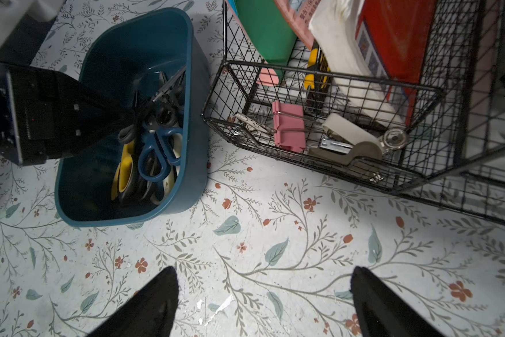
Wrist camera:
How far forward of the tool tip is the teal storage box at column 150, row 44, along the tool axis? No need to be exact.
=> 25 cm
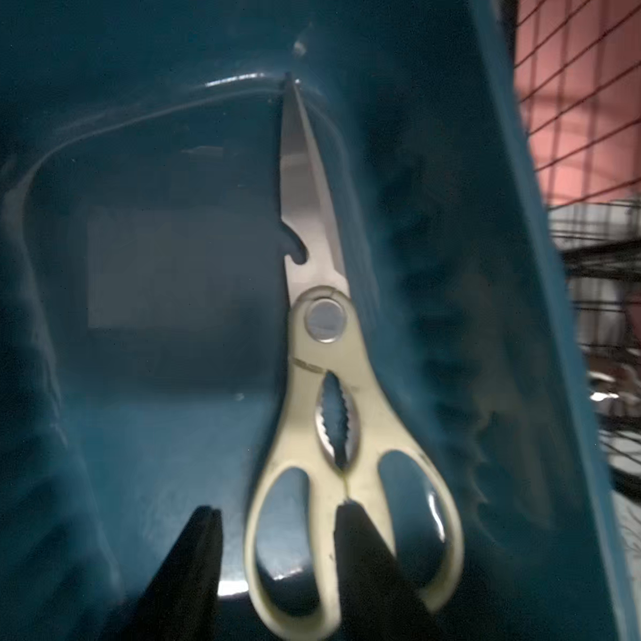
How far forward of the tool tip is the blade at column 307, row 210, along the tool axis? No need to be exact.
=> 7 cm
